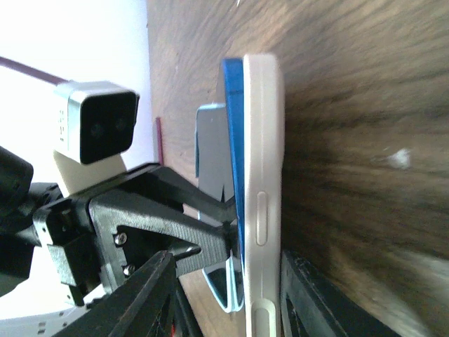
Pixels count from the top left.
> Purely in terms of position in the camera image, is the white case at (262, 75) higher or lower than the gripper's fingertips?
higher
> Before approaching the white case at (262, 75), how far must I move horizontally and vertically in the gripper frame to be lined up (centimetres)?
right 1.0; up 6.2
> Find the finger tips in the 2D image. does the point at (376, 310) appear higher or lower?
lower
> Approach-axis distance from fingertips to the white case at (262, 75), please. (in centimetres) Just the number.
1.5
